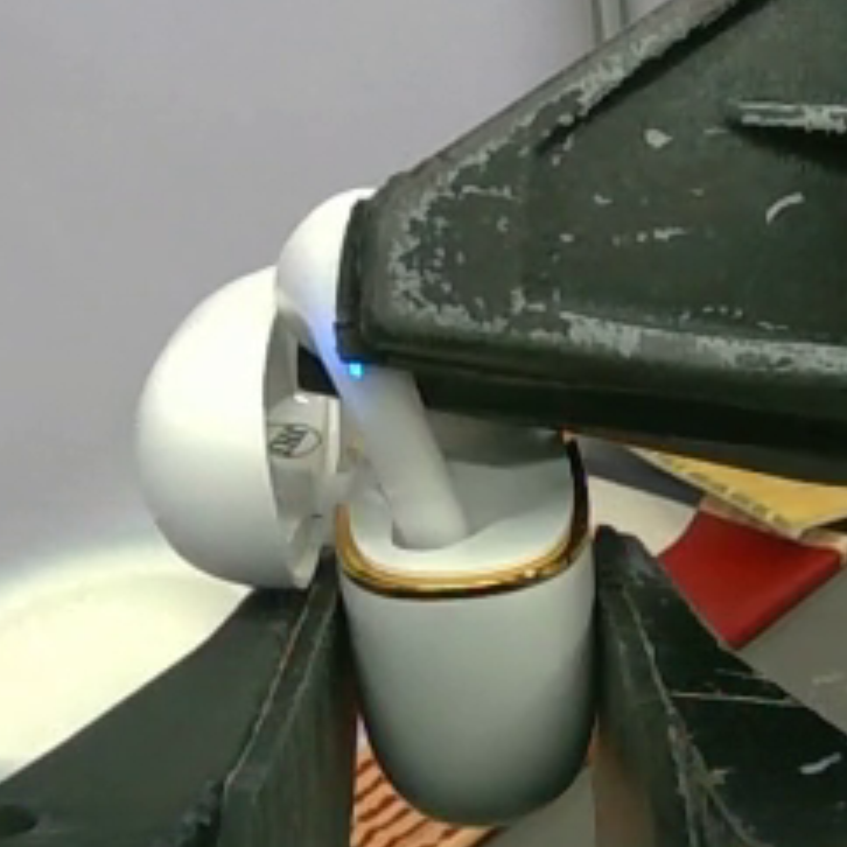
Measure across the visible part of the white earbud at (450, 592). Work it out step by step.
True span ~ 5.2 cm
Opposite edges: (211, 301), (582, 753)
Span in pixels = sqrt((582 - 211)**2 + (753 - 301)**2) = 585 px
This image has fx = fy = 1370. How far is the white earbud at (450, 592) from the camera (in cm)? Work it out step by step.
Distance from the camera = focal length * true span / span in pixels = 1370 * 5.2 / 585 = 12.2 cm
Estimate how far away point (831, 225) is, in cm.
11.7
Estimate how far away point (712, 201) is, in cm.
11.4
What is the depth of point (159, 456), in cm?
11.6
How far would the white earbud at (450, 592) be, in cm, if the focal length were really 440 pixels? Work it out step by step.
Distance from the camera = focal length * true span / span in pixels = 440 * 5.2 / 585 = 3.9 cm
